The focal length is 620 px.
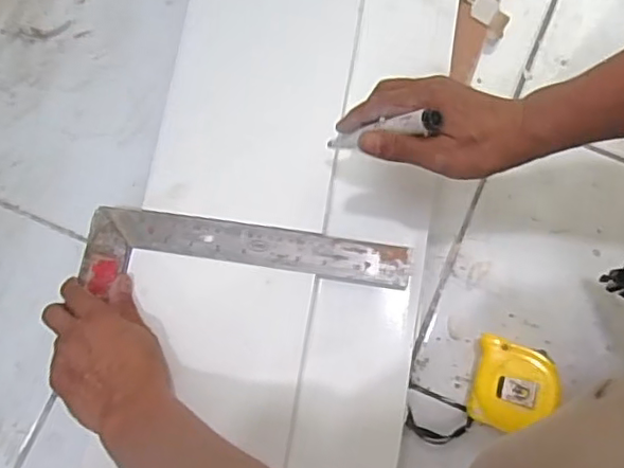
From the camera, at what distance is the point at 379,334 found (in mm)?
563

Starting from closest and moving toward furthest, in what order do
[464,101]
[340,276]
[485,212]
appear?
1. [464,101]
2. [340,276]
3. [485,212]

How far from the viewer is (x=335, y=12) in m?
0.622

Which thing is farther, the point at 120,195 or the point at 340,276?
the point at 120,195

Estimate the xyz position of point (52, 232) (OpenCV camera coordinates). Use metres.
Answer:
(-0.258, -0.002, 0.622)

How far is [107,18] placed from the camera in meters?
0.674

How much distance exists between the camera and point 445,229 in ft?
2.029

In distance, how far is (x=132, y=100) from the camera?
2.154ft

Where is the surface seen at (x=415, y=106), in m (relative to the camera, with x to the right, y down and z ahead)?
(0.078, -0.095, 0.461)

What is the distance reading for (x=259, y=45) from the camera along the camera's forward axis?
0.612m

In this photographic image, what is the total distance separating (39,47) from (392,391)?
0.508 meters

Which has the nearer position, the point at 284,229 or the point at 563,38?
the point at 284,229

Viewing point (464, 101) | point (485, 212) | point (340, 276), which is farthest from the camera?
point (485, 212)

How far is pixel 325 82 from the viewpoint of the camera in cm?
61.1

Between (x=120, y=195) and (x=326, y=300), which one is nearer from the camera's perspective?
(x=326, y=300)

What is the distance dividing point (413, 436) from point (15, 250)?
425 mm

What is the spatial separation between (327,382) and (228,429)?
9.5cm

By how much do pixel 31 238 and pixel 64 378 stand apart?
0.179 metres

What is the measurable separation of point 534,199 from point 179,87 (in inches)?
14.59

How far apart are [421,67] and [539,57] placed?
0.143m

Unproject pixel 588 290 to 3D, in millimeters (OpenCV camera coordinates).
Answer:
(269, 55, 596)

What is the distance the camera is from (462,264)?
60.8 centimetres

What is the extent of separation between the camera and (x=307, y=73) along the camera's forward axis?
61.1cm
